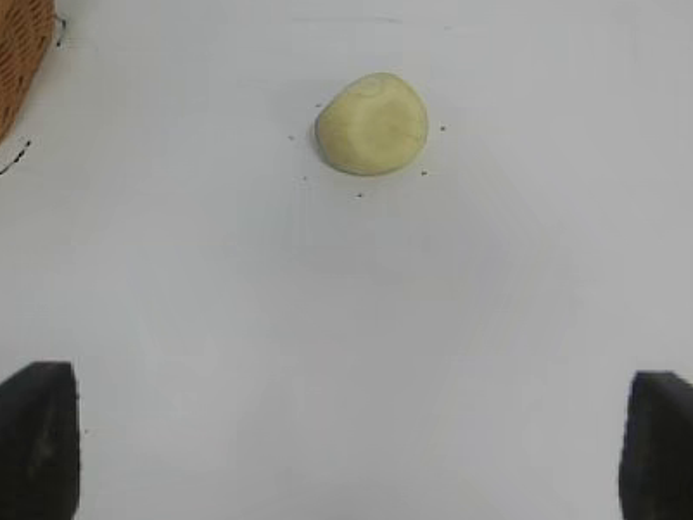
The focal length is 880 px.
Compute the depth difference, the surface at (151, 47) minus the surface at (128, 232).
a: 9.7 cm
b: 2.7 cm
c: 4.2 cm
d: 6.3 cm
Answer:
a
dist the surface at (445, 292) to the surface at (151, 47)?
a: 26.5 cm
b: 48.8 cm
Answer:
a
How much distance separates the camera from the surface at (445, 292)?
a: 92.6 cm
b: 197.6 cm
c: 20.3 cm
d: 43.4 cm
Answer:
d
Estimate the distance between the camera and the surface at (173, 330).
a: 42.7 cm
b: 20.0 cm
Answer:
a
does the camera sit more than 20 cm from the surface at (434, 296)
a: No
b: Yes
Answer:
b
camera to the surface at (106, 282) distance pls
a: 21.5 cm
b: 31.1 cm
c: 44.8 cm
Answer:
c
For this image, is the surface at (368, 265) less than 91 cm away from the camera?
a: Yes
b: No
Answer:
a
